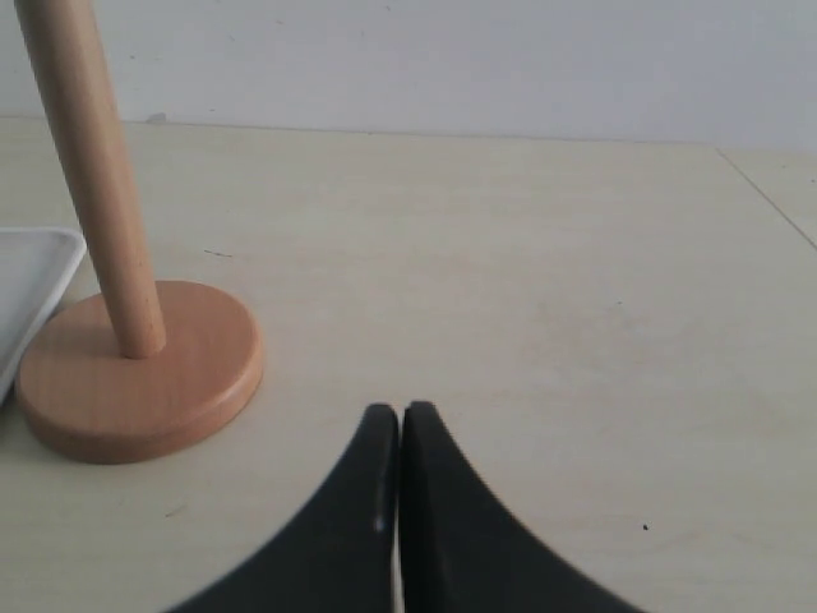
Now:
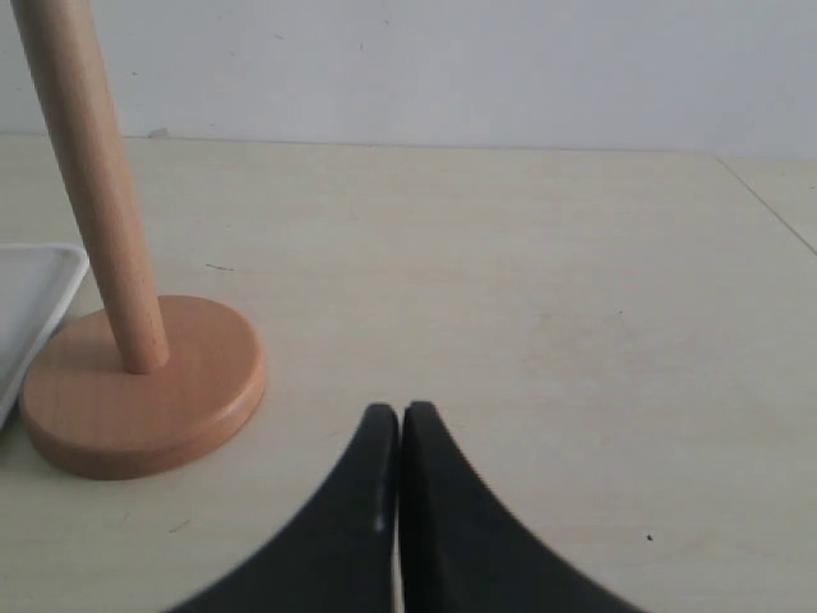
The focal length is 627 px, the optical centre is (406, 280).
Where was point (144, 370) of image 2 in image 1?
[141, 356]
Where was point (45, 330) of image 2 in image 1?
[42, 312]
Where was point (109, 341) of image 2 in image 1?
[106, 326]
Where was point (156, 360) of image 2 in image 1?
[153, 346]
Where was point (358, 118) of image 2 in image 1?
[358, 105]
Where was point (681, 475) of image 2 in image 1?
[677, 467]
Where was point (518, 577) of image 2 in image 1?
on the gripper
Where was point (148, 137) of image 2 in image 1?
[147, 121]
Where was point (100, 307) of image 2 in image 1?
[97, 291]
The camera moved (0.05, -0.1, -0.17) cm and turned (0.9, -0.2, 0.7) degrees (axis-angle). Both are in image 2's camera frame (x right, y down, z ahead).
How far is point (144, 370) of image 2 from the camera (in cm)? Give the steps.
Same point in image 1: (141, 356)
Lens distortion: small
With the camera's turn undone = (141, 356) rotated by (-0.9, 0.2, -0.7) degrees = (144, 369)
Disparity in y = 369 - 370 = -1 px, too small to triangulate
Depth ≈ 34.7 cm
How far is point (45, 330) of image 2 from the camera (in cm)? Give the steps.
Same point in image 1: (42, 312)
Lens distortion: small
With the camera's turn undone = (42, 312) rotated by (-0.9, 0.2, -0.7) degrees = (45, 326)
Disparity in y = 326 - 330 = -4 px, too small to triangulate
Depth ≈ 39.1 cm
